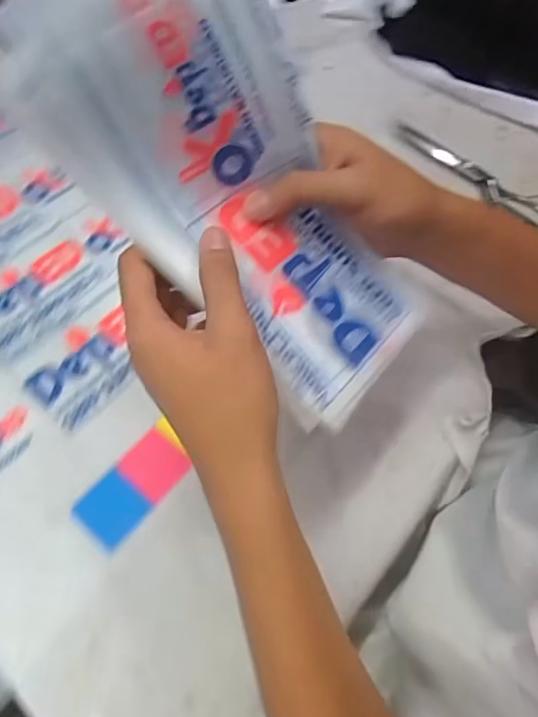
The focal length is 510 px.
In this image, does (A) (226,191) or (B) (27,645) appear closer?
(A) (226,191)

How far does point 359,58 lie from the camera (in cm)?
68.0

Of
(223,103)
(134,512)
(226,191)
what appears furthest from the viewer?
(134,512)

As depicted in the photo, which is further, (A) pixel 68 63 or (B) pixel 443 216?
(B) pixel 443 216

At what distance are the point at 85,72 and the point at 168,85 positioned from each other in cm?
4.1

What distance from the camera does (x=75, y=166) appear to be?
25.7 cm

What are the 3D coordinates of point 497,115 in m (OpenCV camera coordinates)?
(0.300, -0.321, 0.645)

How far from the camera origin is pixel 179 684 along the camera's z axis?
1.107ft

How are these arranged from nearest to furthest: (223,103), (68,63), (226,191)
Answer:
(68,63), (223,103), (226,191)

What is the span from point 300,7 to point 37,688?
0.89m

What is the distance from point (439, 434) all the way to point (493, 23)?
0.69 m

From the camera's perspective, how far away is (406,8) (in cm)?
77.1

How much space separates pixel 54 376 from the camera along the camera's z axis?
1.408 feet

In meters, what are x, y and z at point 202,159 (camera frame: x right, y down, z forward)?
(-0.038, -0.113, 0.279)

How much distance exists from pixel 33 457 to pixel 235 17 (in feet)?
1.10

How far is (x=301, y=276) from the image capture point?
30.8 centimetres

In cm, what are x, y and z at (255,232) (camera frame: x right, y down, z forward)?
(-0.8, -7.7, 30.4)

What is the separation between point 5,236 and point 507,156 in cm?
58.1

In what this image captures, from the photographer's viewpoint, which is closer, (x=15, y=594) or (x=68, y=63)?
(x=68, y=63)

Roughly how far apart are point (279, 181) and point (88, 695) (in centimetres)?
33.1

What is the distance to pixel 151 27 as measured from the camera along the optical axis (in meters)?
0.23

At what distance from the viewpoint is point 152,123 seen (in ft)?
0.85

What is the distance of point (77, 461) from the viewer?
1.314 feet
